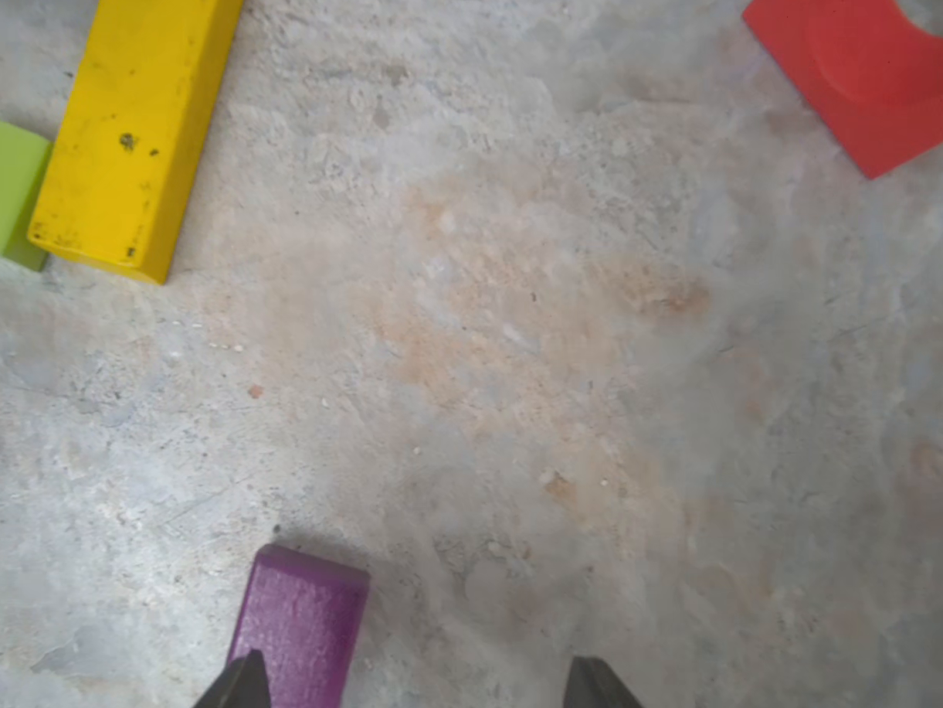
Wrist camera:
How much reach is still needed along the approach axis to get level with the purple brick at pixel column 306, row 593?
roughly 3 centimeters
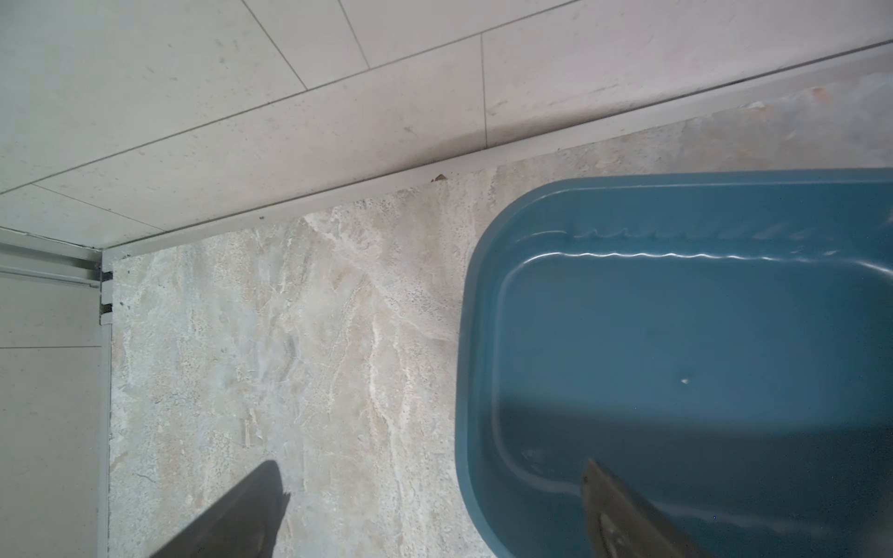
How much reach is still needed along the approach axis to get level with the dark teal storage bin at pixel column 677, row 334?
roughly 8 centimeters
